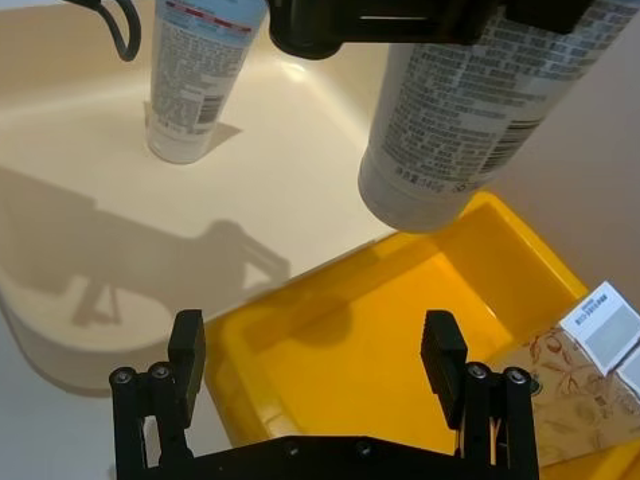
From the camera, how far is point (x=304, y=108)? I need it in metres. Leave out the unit.
Answer: 0.486
Could you check which is nearer to the camera, point (x=89, y=443) or point (x=477, y=385)?
Answer: point (x=477, y=385)
I'd like to know how much farther point (x=125, y=311) is than point (x=229, y=334) from where the camera is. I need it in metres. Leave out the unit.
Answer: 0.067
What's the camera depth reading for point (x=312, y=274)? I need it in metres. Leave out the unit.
Answer: 0.290
How far apart, point to point, are point (x=477, y=385) and point (x=312, y=274)? I need it in metres. Leave out the unit.
Answer: 0.153
Where along the depth axis is point (x=288, y=326), counting from the camera? I need it in metres. Leave out the unit.
Answer: 0.320
